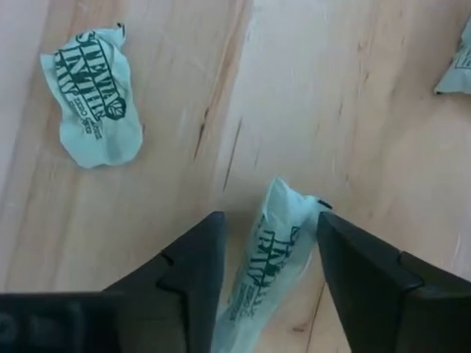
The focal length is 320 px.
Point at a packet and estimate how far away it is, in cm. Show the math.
Position in the image: (85, 69)
Edge pixels: (80, 34), (110, 165)
Size in the image = √((110 - 80)² + (165 - 34)²) = 134 px
Real size ≈ 4.2 cm
Depth = focal length × real size / size in the image = 320 × 4.2 / 134 = 10.0 cm
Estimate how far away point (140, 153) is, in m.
0.110
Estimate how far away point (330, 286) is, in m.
0.095
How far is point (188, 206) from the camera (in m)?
0.109
